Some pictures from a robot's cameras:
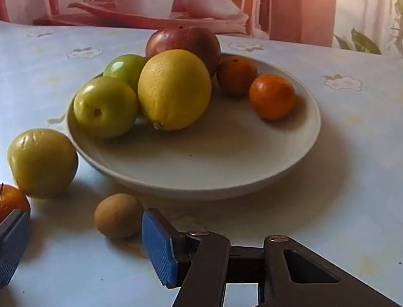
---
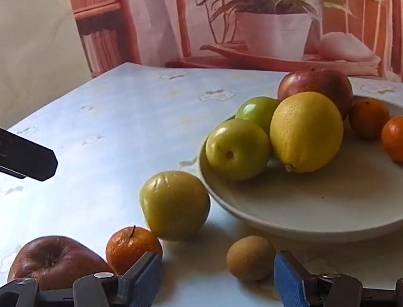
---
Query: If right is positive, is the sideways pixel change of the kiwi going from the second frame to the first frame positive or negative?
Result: Negative
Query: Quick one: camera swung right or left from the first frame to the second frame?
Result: Left
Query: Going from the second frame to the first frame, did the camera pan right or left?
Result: Right
